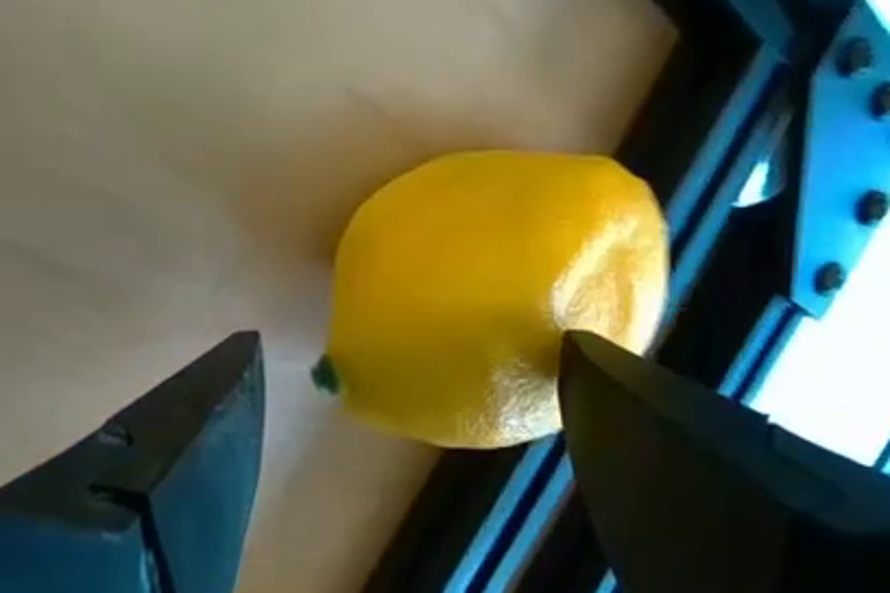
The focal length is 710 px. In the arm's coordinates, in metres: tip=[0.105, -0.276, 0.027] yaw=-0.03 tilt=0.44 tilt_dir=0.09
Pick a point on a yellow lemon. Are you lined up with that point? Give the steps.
Yellow lemon: at (502, 299)
Where the gripper would land: (411, 363)
Gap right in the image ≈ 0.012 m
Gap up in the image ≈ 0.010 m
Image right, in the arm's axes = (cos(yaw), sin(yaw)) = (cos(-0.03), sin(-0.03)) = (1.000, -0.030)
Image up, in the arm's axes = (-sin(yaw), cos(yaw)) = (0.030, 1.000)
Move = gap right × image right + gap up × image up = 0.012 × (1.000, -0.030) + 0.010 × (0.030, 1.000) = (0.012, 0.010) m
Target = tip + move = (0.105, -0.276) + (0.012, 0.010) = (0.117, -0.266) m
Distance to move = √(0.012² + 0.010²) = 0.016 m
Lined up (within 0.02 m)? 0.016 < 0.02, so yes
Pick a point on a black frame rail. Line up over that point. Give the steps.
Black frame rail: at (749, 116)
Where the gripper would land: (411, 363)
Gap right in the image ≈ 0.093 m
Gap up in the image ≈ 0.031 m
Image right, in the arm's axes = (cos(yaw), sin(yaw)) = (cos(-0.03), sin(-0.03)) = (1.000, -0.030)
Image up, in the arm's axes = (-sin(yaw), cos(yaw)) = (0.030, 1.000)
Move = gap right × image right + gap up × image up = 0.093 × (1.000, -0.030) + 0.031 × (0.030, 1.000) = (0.094, 0.028) m
Target = tip + move = (0.105, -0.276) + (0.094, 0.028) = (0.199, -0.248) m
Distance to move = √(0.094² + 0.028²) = 0.098 m
Lined up already (within 0.02 m)? 0.098 ≥ 0.02, so no
